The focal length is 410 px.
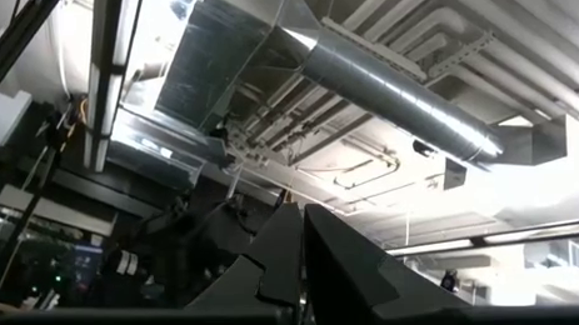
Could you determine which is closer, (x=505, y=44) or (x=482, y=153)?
(x=505, y=44)

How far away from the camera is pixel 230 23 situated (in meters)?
1.937

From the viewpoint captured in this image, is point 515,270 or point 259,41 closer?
point 259,41

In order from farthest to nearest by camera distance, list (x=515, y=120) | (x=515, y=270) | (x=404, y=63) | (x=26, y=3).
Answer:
(x=515, y=270)
(x=515, y=120)
(x=404, y=63)
(x=26, y=3)

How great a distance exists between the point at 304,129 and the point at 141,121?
5.220 feet

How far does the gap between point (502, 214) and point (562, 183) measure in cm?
66.2

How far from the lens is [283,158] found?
3.692 meters

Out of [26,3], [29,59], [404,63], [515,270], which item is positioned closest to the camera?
[26,3]

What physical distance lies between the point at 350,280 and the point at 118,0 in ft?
6.934

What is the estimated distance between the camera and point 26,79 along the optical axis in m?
3.596

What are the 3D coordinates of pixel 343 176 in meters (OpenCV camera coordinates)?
(0.473, 0.126, 3.661)

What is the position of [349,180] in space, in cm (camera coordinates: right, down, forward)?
(53.2, 16.1, 369.2)

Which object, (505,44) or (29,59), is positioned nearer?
(505,44)

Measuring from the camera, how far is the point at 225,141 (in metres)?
3.562

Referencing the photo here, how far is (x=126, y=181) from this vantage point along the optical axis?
4.221m

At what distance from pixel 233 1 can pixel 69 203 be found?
120.22 inches

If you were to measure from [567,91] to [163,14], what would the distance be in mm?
2219

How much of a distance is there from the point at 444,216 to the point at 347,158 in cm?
106.4

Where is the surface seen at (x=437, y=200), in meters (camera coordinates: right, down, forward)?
(1.237, 0.320, 3.491)

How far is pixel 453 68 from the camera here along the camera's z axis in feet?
7.411

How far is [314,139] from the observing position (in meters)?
3.287

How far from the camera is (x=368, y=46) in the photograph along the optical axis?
2.258 meters

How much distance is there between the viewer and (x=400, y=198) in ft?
11.948
